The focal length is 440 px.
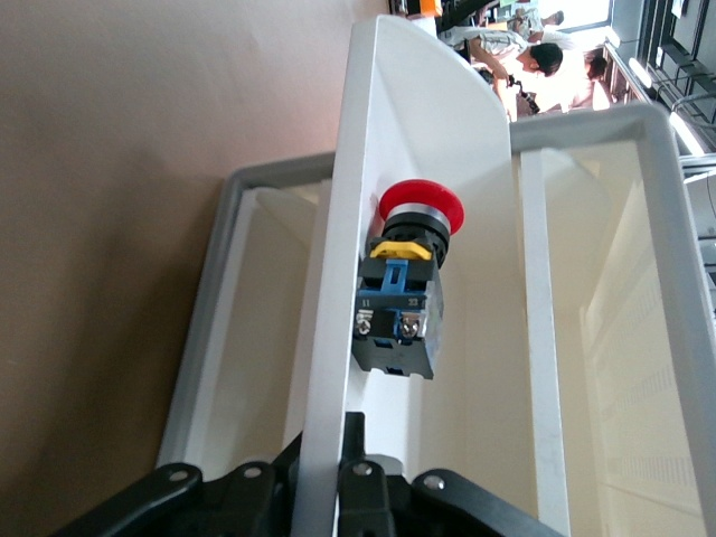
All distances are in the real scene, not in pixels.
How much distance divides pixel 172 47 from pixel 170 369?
20.6cm

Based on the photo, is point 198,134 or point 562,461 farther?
point 198,134

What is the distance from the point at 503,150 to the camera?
0.828 ft

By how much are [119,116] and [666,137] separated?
0.296 meters

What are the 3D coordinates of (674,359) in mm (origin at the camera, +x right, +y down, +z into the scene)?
(144, 40, 197)

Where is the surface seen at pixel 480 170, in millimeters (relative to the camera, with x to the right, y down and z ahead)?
(72, -62, 262)

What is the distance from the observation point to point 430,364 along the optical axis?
0.546ft

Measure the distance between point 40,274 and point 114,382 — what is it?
0.069 m

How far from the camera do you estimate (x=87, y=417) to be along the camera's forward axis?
0.712ft

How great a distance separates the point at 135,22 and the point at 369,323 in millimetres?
231

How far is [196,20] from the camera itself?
29.8cm

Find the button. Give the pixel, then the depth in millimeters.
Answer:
(402, 293), 160 millimeters

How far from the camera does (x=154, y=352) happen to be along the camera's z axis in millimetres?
259

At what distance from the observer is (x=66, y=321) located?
0.208 meters

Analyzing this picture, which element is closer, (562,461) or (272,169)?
(562,461)

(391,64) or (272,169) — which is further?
(272,169)

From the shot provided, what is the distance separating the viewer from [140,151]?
251 millimetres

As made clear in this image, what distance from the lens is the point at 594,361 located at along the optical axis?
1.553 ft
